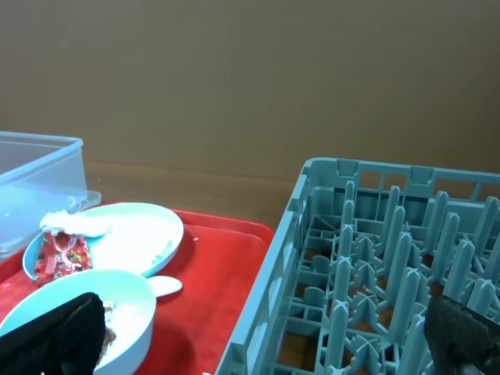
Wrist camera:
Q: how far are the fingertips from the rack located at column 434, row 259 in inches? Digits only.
13.4
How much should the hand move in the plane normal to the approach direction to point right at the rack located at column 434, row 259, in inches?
right by 7.4, down by 6.2
